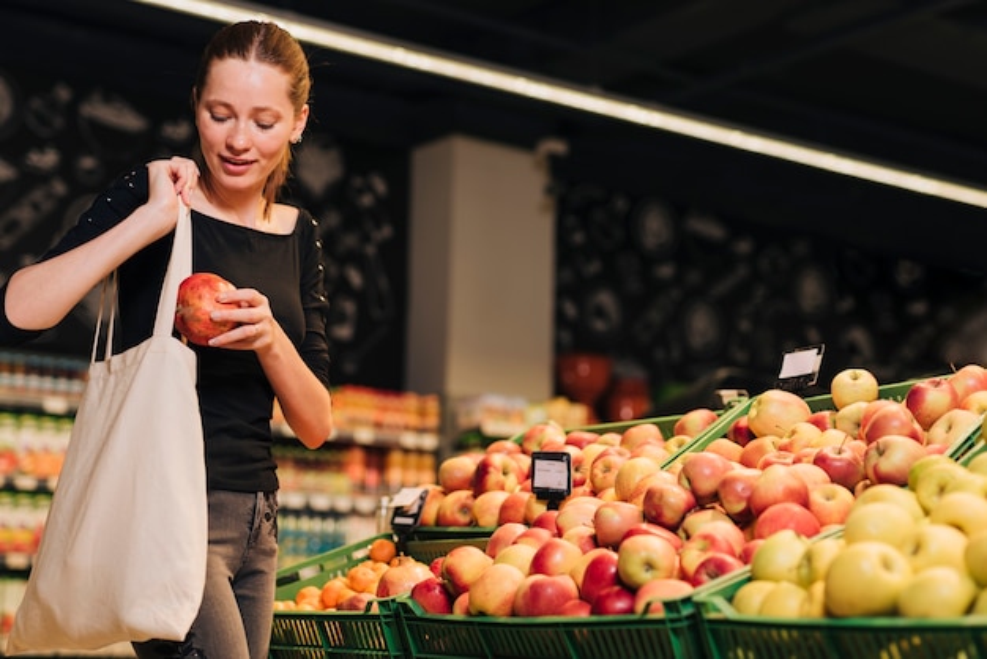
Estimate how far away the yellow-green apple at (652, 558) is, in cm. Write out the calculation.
Opposite edges: (617, 561), (679, 561)
Actual span ≈ 9.7 cm
Apparent span = 679 − 617 = 62 px
Focal length ≈ 1270 px
Distance from the camera = focal length × actual span / apparent span = 1270 × 9.7 / 62 = 198.7 cm
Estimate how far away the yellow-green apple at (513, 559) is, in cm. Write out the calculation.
Opposite edges: (493, 557), (534, 557)
Actual span ≈ 7.5 cm
Apparent span = 534 − 493 = 41 px
Distance from the camera = focal length × actual span / apparent span = 1270 × 7.5 / 41 = 232.3 cm
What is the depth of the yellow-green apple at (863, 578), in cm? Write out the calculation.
Opposite edges: (826, 575), (912, 575)
Actual span ≈ 11.1 cm
Apparent span = 912 − 826 = 86 px
Distance from the camera = focal length × actual span / apparent span = 1270 × 11.1 / 86 = 163.9 cm
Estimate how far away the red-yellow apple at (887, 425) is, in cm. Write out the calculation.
Opposite edges: (859, 433), (923, 431)
Actual span ≈ 11.8 cm
Apparent span = √((923 − 859)² + (433 − 431)²) = 64 px
Distance from the camera = focal length × actual span / apparent span = 1270 × 11.8 / 64 = 234.2 cm
